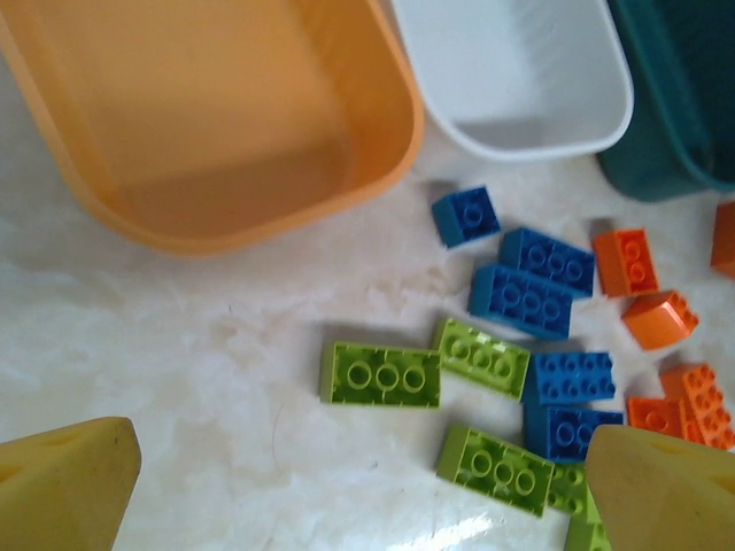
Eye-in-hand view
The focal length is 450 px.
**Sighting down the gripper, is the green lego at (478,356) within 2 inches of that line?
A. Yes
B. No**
B

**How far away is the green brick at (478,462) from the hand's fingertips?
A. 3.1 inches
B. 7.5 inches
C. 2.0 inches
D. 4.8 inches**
B

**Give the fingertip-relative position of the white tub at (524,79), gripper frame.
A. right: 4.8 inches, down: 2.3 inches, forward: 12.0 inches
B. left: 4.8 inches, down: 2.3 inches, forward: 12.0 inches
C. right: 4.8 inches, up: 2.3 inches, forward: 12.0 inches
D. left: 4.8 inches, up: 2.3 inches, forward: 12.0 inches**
C

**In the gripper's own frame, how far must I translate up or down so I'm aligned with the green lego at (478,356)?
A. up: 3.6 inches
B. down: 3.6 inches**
B

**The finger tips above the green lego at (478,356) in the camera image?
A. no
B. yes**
A

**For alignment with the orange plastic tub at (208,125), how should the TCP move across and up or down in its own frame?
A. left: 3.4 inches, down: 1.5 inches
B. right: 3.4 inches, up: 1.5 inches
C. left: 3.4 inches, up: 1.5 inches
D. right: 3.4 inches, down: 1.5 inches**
C

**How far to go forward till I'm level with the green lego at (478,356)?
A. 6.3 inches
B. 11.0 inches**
A

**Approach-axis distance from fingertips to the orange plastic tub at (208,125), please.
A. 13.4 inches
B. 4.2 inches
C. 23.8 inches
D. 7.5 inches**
D

